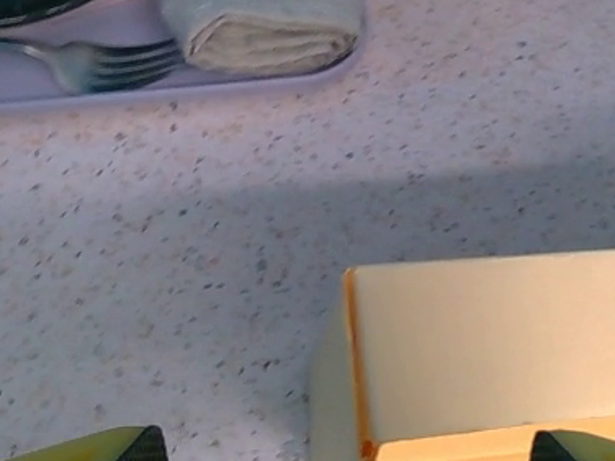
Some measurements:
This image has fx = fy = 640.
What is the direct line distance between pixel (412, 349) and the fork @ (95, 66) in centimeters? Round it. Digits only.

20

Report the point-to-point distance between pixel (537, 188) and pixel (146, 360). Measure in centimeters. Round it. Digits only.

18

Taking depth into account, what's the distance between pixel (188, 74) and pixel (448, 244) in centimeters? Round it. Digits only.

13

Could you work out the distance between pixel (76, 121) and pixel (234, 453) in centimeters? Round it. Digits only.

15

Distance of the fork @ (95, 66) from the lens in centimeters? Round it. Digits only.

28

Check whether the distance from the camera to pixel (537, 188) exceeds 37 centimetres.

nope

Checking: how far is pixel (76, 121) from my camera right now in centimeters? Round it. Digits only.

27

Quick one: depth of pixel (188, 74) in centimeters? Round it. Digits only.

27

